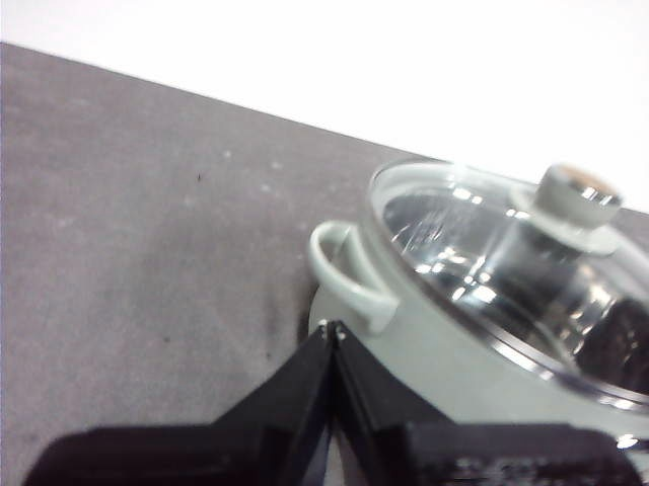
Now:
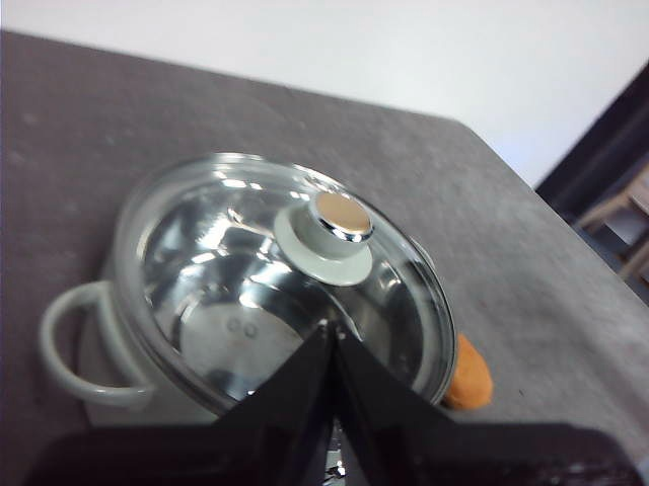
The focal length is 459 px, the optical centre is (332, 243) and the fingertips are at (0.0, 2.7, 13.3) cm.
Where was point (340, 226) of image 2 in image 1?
[588, 186]
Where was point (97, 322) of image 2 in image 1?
[348, 253]
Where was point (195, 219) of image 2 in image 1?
[419, 218]
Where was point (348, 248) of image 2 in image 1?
[592, 213]
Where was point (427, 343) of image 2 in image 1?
out of view
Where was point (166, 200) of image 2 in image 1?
[400, 191]
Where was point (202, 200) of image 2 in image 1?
[427, 203]
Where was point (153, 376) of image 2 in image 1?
[397, 288]
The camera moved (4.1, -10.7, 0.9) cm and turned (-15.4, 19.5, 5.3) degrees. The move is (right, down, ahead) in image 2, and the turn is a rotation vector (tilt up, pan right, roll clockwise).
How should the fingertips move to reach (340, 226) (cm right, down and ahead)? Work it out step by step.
Same point in image 1: (588, 186)
Lens distortion: small
Corrected for the turn = (588, 186) rotated by (15.4, -19.5, -5.3) degrees = (409, 51)
Parallax in y = 51 - 226 = -175 px
Pixels from centre = 51 - 243 = -192 px
Depth = (focal length * move down - pixels from centre * move ahead) / parallax = (459 * (-10.7) - (-192) * 0.9) / (-175) = (-4911.3 - (-172.8)) / (-175) = -4738.5 / (-175) = 27.1 cm
Right of the camera = (x - centre x) * depth / focal length = (340 - 332) * 27.1 / 459 = 0.5 cm
Down from the camera = (y - centre y) * depth / focal length = (226 - 243) * 27.1 / 459 = -1.0 cm
Offset = (right, down, depth) - fingertips = (0.5, -1.0, 27.1) - (0.0, 2.7, 13.3) = (0.5, -3.7, 13.8) cm
Between the fingers? no
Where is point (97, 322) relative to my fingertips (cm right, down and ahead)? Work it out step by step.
Same point in image 1: (348, 253)
Lens distortion: small
Corrected for the turn = (348, 253) rotated by (15.4, -19.5, -5.3) degrees = (179, 130)
Parallax in y = 130 - 322 = -192 px
Pixels from centre = 130 - 243 = -113 px
Depth = (focal length * move down - pixels from centre * move ahead) / parallax = (459 * (-10.7) - (-113) * 0.9) / (-192) = (-4911.3 - (-101.7)) / (-192) = -4809.6 / (-192) = 25.1 cm
Right of the camera ~ -12.7 cm
Down from the camera ~ 4.3 cm
Offset = (right, down, depth) - fingertips = (-12.7, 4.3, 25.1) - (0.0, 2.7, 13.3) = (-12.7, 1.6, 11.8) cm
Between the fingers? no
